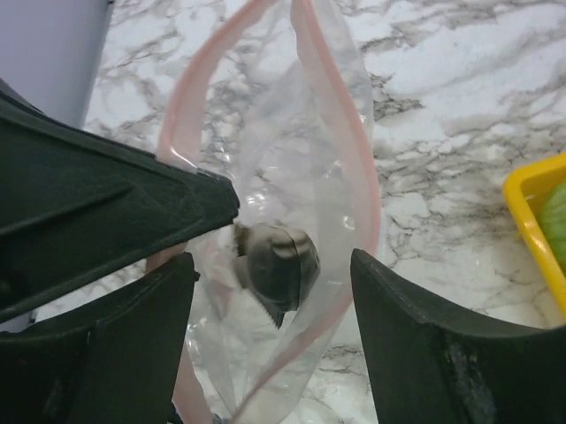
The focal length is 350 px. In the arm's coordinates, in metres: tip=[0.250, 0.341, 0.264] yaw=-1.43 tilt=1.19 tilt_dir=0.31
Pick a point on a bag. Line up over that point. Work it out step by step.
Bag: pixel (270, 112)
Where the gripper would land: (369, 292)
Error right in the picture ≈ -0.109 m
Error up in the picture ≈ 0.236 m
Picture right, in the arm's axes = (cos(yaw), sin(yaw)) = (cos(-1.43), sin(-1.43)) = (0.140, -0.990)
Picture up, in the arm's axes = (-sin(yaw), cos(yaw)) = (0.990, 0.140)
Move = error right × picture right + error up × picture up = -0.109 × (0.140, -0.990) + 0.236 × (0.990, 0.140) = (0.218, 0.141) m
Target = tip + move = (0.250, 0.341) + (0.218, 0.141) = (0.468, 0.482) m
Distance to move = √(0.218² + 0.141²) = 0.260 m
Lined up already (within 0.02 m)? 0.260 ≥ 0.02, so no
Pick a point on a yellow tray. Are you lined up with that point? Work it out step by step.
Yellow tray: pixel (529, 185)
Where the gripper would land: (369, 292)
Error right in the picture ≈ 0.148 m
Error up in the picture ≈ 0.079 m
Picture right, in the arm's axes = (cos(yaw), sin(yaw)) = (cos(-1.43), sin(-1.43)) = (0.140, -0.990)
Picture up, in the arm's axes = (-sin(yaw), cos(yaw)) = (0.990, 0.140)
Move = error right × picture right + error up × picture up = 0.148 × (0.140, -0.990) + 0.079 × (0.990, 0.140) = (0.099, -0.135) m
Target = tip + move = (0.250, 0.341) + (0.099, -0.135) = (0.349, 0.206) m
Distance to move = √(0.099² + (-0.135)²) = 0.167 m
Lined up (within 0.02 m)? 0.167 ≥ 0.02, so no
